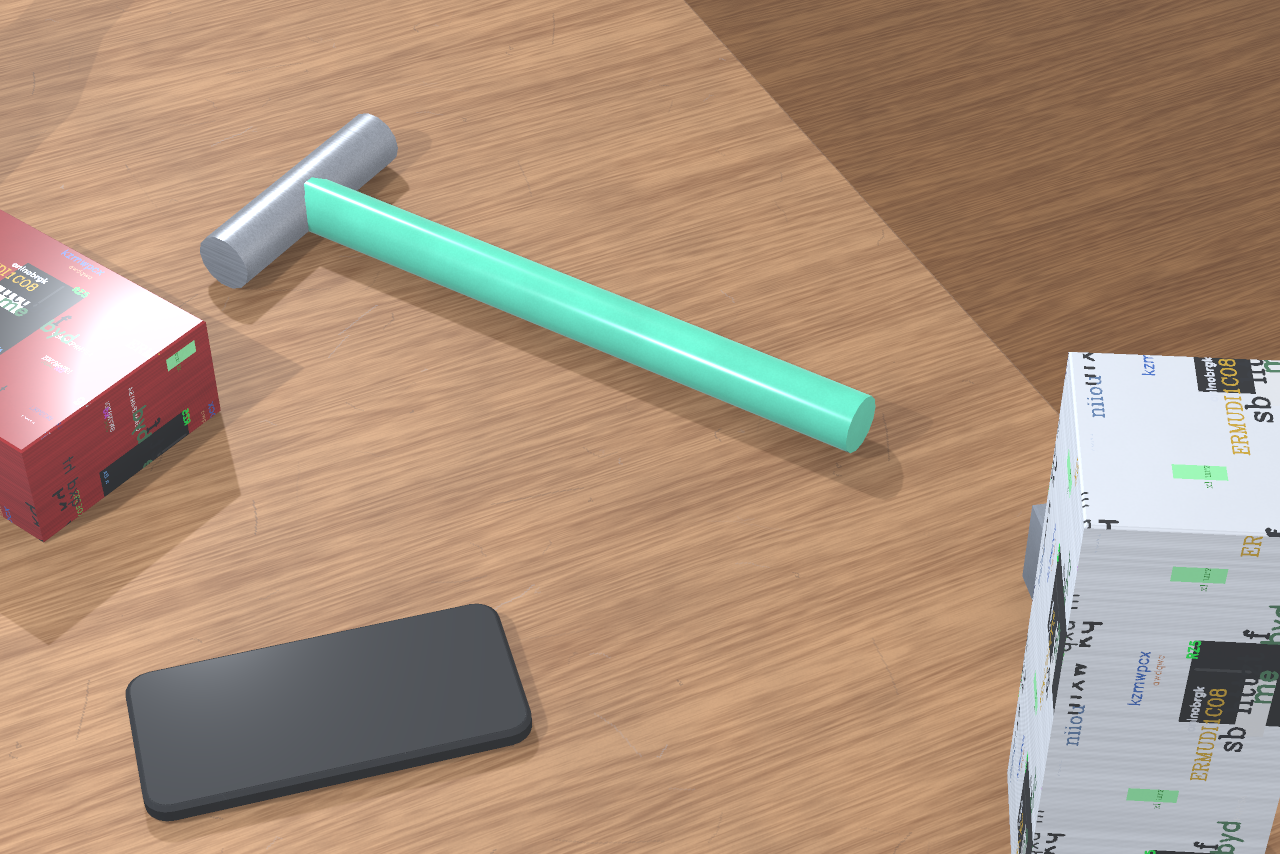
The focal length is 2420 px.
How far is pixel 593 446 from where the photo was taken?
992mm

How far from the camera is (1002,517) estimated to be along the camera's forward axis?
96.0 cm

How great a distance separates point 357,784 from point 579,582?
126mm

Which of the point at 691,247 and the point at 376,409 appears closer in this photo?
the point at 376,409

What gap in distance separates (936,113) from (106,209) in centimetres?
171.7

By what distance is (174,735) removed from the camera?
86.9 cm

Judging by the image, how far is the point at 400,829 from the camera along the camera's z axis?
0.847 m

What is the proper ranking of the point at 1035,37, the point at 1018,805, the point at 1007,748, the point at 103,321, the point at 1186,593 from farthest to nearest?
the point at 1035,37
the point at 103,321
the point at 1007,748
the point at 1018,805
the point at 1186,593

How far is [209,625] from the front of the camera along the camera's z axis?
0.920 metres

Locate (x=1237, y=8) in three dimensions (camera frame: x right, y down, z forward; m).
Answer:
(0.708, -0.496, 2.865)

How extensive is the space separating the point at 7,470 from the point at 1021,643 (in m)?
0.395

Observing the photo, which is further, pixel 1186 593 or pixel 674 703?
pixel 674 703

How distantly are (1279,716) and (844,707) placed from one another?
0.204 m

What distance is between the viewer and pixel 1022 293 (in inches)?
97.43

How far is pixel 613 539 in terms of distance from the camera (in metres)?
0.952

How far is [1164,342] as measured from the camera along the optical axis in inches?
95.11

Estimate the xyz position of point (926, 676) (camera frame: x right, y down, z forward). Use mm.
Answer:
(106, 93, 898)
